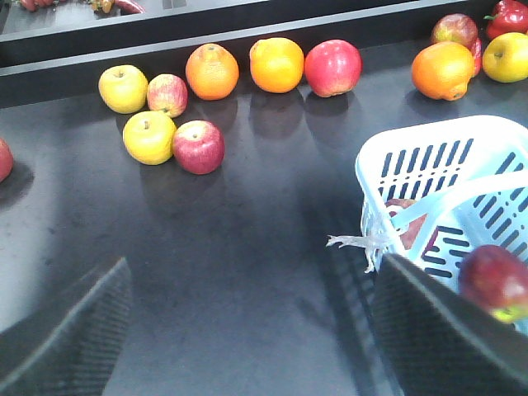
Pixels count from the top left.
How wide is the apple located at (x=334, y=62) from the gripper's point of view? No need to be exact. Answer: 9 centimeters
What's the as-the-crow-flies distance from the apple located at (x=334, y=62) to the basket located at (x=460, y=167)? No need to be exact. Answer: 26 centimeters
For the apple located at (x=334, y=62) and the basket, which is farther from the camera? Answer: the apple
